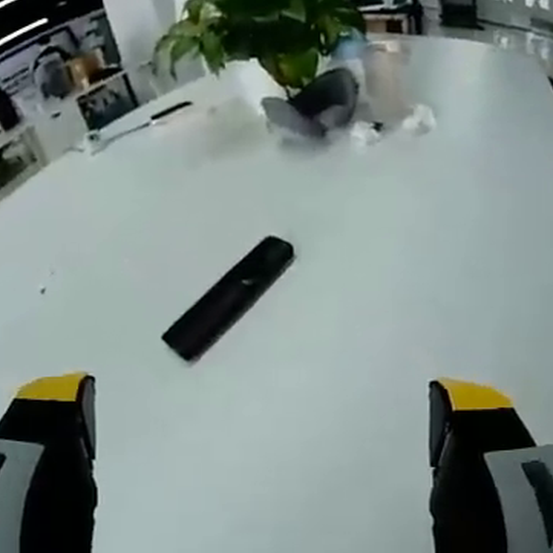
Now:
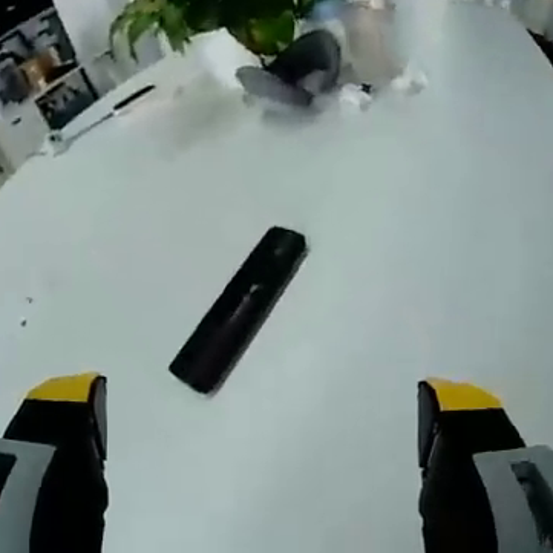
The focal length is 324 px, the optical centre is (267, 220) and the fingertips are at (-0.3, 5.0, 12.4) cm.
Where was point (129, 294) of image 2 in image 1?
[139, 279]
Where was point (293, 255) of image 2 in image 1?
[282, 260]
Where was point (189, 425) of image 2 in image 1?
[174, 390]
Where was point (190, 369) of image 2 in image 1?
[180, 341]
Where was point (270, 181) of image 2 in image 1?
[276, 199]
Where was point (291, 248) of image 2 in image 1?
[281, 256]
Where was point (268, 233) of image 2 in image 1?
[263, 241]
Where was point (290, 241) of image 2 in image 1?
[281, 249]
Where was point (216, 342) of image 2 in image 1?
[204, 321]
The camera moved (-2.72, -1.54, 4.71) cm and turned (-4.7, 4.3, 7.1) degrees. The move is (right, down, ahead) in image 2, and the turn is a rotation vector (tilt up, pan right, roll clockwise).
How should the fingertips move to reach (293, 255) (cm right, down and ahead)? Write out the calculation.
Match in image 1: (282, 260)
Lens distortion: small
Corrected for the turn = (282, 260) rotated by (4.7, -4.3, -7.1) degrees = (261, 233)
Disparity in x = 261 - 293 = -32 px
Pixels from centre = 261 - 267 = -6 px
Depth = (focal length * move right - pixels from centre * move ahead) / disparity = (324 * (-2.72) - (-6) * 4.71) / (-32) = (-881.28 - (-28.26)) / (-32) = -853.02 / (-32) = 26.7 cm
Right of the camera = (x - centre x) * depth / focal length = (293 - 267) * 26.7 / 324 = 2.1 cm
Down from the camera = (y - centre y) * depth / focal length = (255 - 220) * 26.7 / 324 = 2.9 cm
From the fingertips = (right, down, depth) - fingertips = (2.1, 2.9, 26.7) - (-0.3, 5.0, 12.4) = (2.4, -2.1, 14.3) cm
Is that point where the fingertips would close? no
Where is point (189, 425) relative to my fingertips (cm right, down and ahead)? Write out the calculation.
Match in image 1: (174, 390)
Lens distortion: too large to triangulate
Depth by eye ≈ 19.0 cm
Right of the camera ≈ -5.5 cm
Down from the camera ≈ 14.4 cm
From the fingertips = (right, down, depth) - fingertips = (-5.5, 14.4, 19.0) - (-0.3, 5.0, 12.4) = (-5.2, 9.4, 6.6) cm
Is that point where the fingertips would close? no
